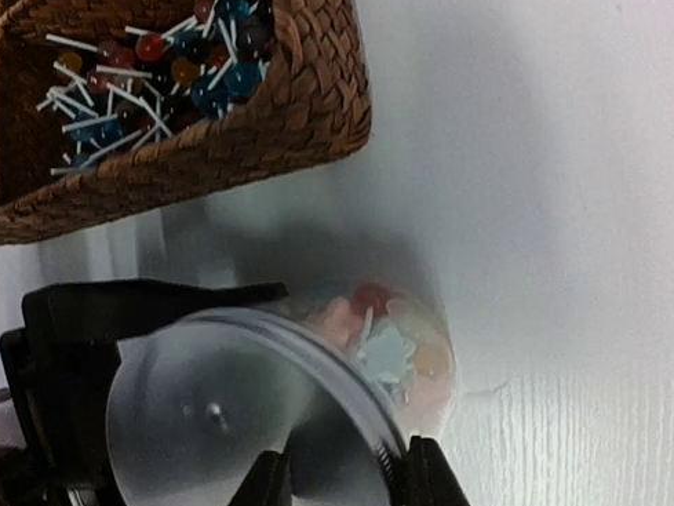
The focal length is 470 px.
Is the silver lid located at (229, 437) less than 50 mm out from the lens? No.
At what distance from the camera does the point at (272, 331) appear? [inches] About 3.9 in.
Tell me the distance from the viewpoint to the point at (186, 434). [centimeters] About 11.0 cm.
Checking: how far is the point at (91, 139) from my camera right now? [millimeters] About 208 mm.
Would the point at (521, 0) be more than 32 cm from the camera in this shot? No.
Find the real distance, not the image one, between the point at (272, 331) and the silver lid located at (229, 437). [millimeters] About 30 mm.
